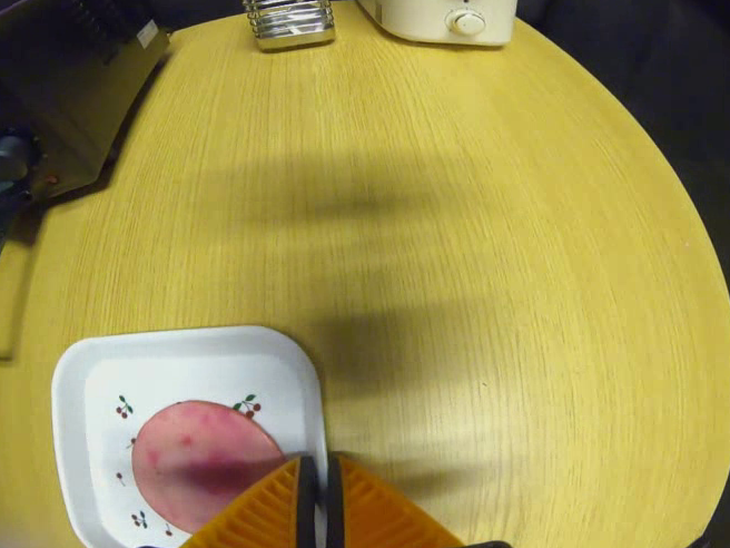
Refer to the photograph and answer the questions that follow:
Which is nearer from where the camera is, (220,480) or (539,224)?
(220,480)

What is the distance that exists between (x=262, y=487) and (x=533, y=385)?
0.428 feet

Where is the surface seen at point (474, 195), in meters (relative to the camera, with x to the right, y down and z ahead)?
(0.062, -0.051, 0.195)

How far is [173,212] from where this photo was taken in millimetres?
199

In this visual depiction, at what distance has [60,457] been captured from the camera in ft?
0.41

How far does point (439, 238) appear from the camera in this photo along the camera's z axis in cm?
18.5

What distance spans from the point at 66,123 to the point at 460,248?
0.25m

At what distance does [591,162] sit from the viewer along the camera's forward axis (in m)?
0.21

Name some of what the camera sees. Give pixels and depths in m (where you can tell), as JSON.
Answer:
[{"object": "black toaster oven", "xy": [20, 115]}, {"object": "wire basket", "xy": [286, 7]}, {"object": "white square plate", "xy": [98, 389], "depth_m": 0.154}, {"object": "round wooden table", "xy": [493, 266], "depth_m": 0.178}]

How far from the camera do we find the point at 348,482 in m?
0.11

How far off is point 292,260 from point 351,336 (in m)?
0.05

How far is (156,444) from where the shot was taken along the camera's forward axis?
0.14 m

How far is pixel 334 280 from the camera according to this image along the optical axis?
17.7 cm

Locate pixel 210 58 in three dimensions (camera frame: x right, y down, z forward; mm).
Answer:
(-140, -251, 275)

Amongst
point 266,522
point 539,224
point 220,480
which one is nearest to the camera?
point 266,522

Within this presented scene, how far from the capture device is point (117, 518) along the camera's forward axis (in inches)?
4.77

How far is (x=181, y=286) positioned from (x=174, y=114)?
179mm
